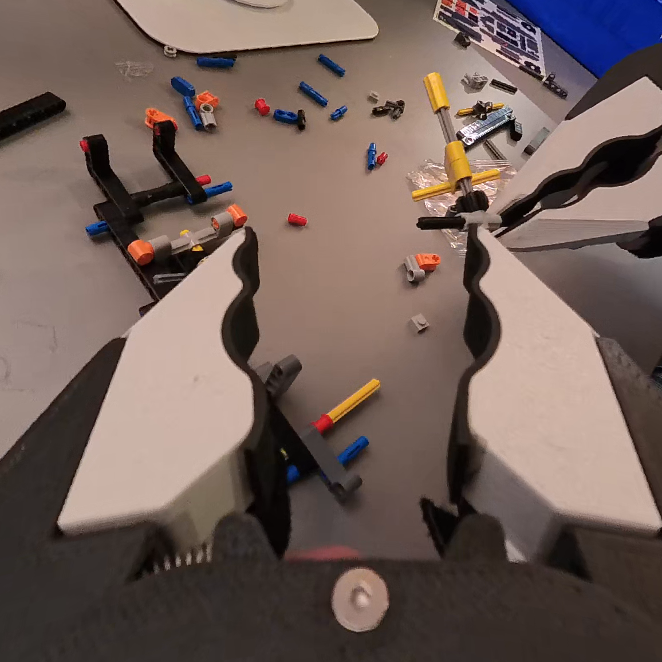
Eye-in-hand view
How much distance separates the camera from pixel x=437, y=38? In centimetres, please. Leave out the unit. 44.6
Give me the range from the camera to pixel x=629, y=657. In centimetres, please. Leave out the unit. 4.7
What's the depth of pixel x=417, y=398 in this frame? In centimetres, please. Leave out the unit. 23.2
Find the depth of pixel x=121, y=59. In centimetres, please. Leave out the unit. 27.3
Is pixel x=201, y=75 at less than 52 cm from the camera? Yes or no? Yes.
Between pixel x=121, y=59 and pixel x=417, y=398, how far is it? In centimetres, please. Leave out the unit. 26.4
